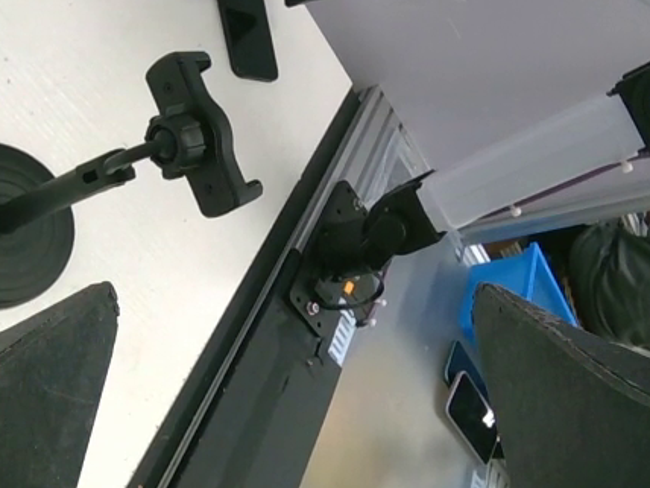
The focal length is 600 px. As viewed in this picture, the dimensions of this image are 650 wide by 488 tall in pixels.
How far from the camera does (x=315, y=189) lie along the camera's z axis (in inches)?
27.50

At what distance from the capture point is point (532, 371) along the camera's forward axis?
112mm

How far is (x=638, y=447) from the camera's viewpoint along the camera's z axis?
0.256 ft

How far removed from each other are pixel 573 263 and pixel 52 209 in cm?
192.1

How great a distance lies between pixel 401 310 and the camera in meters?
0.793

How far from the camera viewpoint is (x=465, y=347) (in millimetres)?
911

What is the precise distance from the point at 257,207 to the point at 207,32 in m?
0.184

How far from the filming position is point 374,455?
26.87 inches

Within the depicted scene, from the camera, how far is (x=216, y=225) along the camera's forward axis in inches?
21.93

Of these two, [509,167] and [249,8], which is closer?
[509,167]

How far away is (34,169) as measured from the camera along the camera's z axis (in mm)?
407

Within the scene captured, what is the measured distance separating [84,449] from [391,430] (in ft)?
2.069

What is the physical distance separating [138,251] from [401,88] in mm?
512

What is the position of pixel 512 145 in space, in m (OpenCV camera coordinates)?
(0.162, -0.086, 0.522)

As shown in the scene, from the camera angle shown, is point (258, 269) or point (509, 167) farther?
point (258, 269)

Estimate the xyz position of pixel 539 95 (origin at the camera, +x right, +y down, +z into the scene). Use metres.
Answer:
(0.287, -0.200, 0.803)

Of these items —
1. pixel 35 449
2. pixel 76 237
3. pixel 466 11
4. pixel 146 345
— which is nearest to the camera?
pixel 35 449

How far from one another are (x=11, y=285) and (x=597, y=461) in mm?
381

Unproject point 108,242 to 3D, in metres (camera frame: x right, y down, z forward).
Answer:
(-0.169, -0.001, 0.457)

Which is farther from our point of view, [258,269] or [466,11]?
[466,11]

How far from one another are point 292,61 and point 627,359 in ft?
2.168

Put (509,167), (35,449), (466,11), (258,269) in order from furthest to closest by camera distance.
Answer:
1. (466,11)
2. (258,269)
3. (509,167)
4. (35,449)

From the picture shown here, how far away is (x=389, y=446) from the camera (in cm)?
70.9
